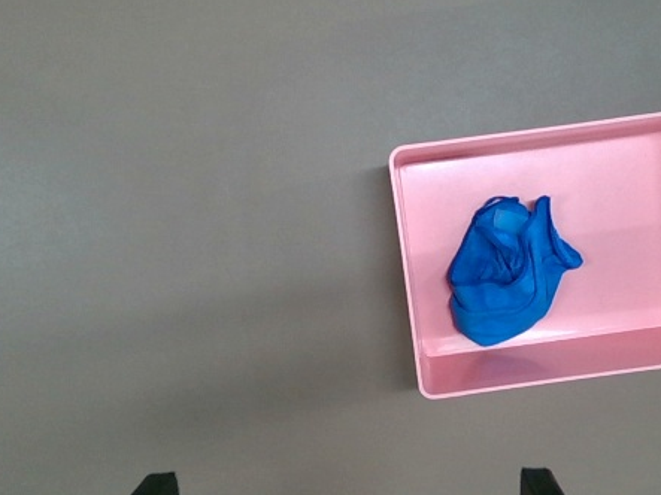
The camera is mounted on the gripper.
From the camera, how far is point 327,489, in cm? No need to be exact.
67 cm

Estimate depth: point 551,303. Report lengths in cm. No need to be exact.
60 cm

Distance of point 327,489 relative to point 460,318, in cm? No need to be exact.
26 cm

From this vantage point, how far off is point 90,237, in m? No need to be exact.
0.66 m

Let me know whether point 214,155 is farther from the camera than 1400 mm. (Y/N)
N

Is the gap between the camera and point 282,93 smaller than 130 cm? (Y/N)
Y

